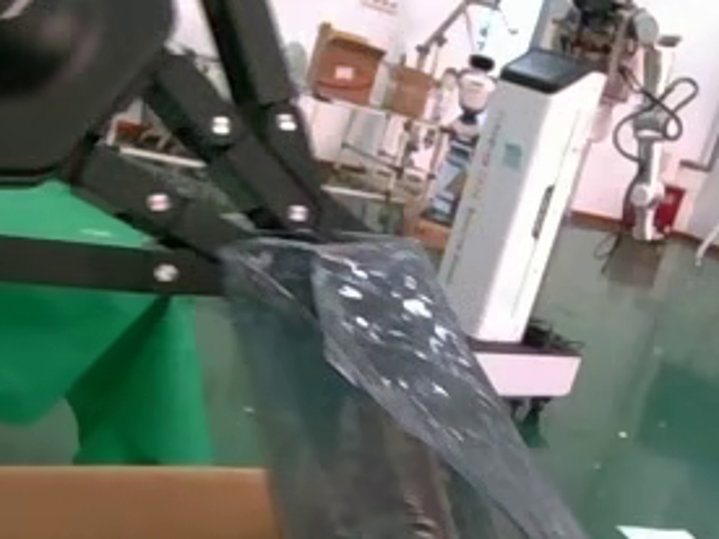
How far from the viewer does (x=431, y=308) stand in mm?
209

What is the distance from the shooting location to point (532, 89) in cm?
312.3

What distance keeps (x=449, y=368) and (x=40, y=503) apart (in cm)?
30.3

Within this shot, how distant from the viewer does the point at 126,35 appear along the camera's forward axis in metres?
0.225

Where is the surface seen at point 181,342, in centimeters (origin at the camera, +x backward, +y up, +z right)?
(-107.4, -7.6, -17.9)

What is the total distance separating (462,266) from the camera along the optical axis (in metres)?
3.246

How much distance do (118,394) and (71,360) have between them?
0.055 meters

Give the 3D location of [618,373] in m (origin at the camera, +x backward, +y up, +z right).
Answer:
(-4.168, -0.435, 1.083)

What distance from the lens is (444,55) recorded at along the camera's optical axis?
21.432 ft

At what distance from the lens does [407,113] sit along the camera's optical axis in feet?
20.101

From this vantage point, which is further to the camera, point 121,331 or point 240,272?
point 121,331

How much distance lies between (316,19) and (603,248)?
2.324 meters

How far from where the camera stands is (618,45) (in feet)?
10.975

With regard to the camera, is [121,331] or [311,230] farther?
[121,331]

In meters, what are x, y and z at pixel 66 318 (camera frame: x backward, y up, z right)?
(-0.991, -0.048, -0.270)

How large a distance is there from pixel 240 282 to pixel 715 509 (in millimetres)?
3108

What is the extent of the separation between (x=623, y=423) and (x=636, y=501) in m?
0.684

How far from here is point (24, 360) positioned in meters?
1.008

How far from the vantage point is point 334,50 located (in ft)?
19.464
